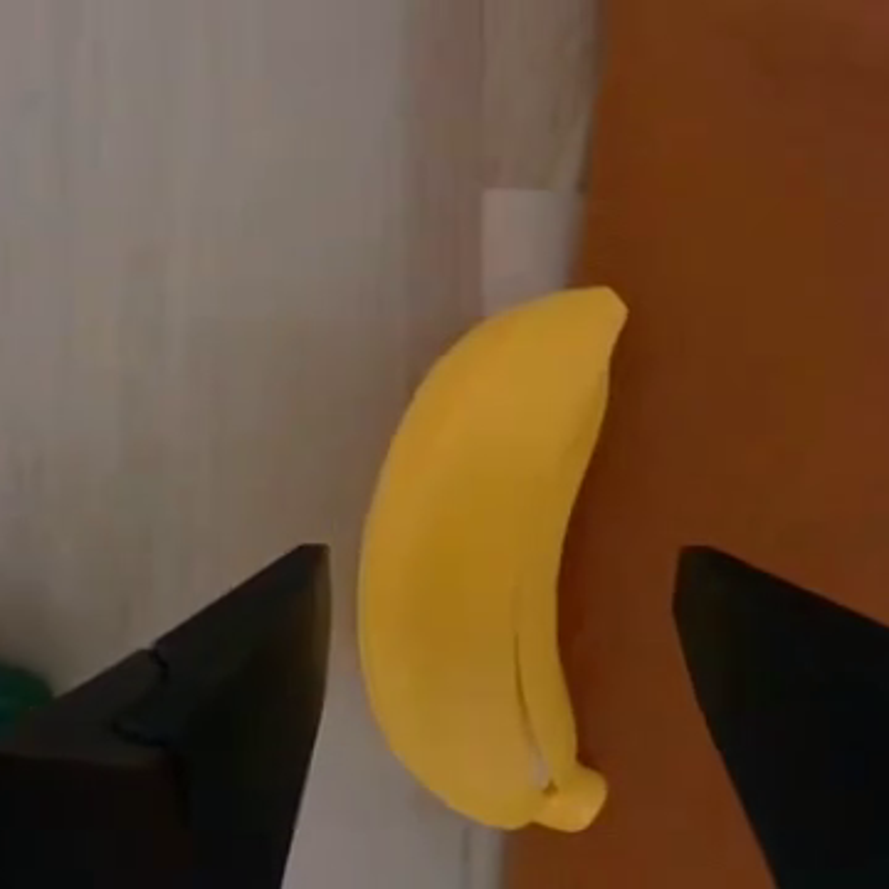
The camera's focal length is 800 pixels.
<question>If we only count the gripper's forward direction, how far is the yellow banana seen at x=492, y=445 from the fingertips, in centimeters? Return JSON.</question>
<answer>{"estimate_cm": 2.1}</answer>
